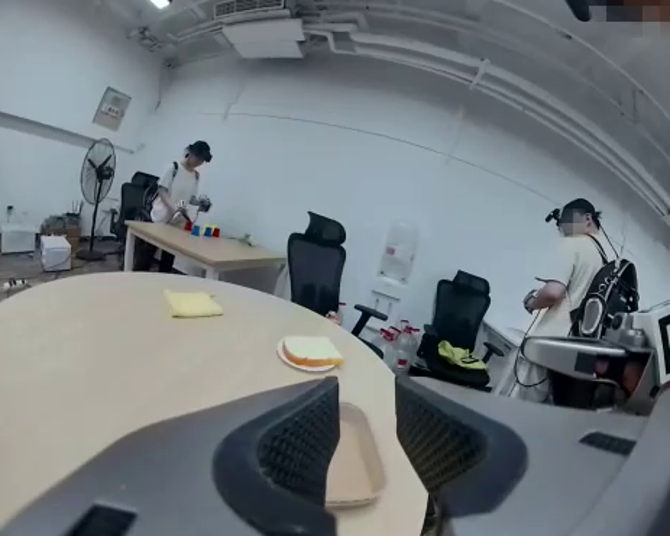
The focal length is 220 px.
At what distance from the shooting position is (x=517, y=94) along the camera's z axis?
1148 millimetres

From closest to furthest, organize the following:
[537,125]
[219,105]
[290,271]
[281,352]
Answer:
[281,352], [290,271], [537,125], [219,105]

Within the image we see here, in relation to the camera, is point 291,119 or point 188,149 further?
point 291,119

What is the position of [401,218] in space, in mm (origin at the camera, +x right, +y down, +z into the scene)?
(591, -455, 1864)

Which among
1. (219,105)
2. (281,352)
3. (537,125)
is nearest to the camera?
(281,352)

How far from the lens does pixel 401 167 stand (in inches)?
72.66

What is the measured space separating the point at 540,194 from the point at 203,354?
265.3 cm

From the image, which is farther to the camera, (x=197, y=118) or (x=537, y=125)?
(x=197, y=118)

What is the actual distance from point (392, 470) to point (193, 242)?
157.0cm

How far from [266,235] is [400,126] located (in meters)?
1.702

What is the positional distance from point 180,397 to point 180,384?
0.031 meters

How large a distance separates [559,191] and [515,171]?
0.544 metres

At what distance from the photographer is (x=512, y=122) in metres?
1.531

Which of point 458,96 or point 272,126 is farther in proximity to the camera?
point 272,126

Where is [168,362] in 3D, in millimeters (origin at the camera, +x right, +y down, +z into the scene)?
(-319, 174, 346)

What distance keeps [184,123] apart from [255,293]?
320.3cm

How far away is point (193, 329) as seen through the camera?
48.1 centimetres

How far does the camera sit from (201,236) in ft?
5.340

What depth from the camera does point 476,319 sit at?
157.9 cm

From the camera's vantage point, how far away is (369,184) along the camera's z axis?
1926 mm

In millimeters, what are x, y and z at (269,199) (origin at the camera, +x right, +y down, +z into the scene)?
(-678, -707, 2185)

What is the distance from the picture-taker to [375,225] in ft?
6.318

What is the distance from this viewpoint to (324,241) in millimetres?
1382
